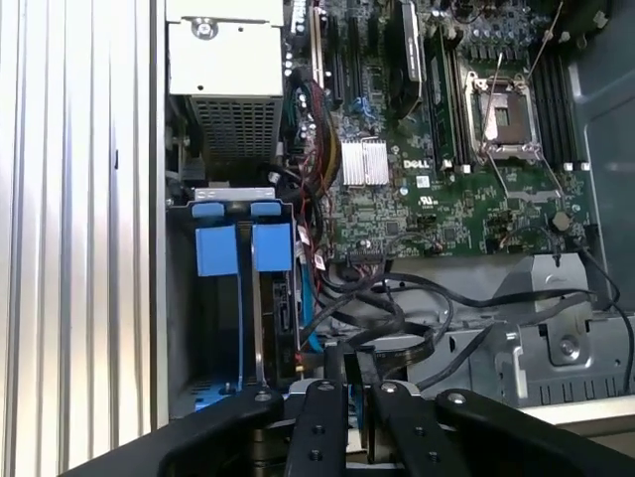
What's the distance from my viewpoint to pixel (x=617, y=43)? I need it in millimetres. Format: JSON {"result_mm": 383}
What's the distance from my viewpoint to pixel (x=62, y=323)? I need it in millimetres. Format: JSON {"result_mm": 336}
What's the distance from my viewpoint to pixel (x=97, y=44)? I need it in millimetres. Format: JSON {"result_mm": 378}
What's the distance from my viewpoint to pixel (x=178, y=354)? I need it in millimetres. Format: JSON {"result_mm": 234}
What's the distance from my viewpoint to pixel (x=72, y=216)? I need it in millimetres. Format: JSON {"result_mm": 350}
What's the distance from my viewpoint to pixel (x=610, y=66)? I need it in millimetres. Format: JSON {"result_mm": 390}
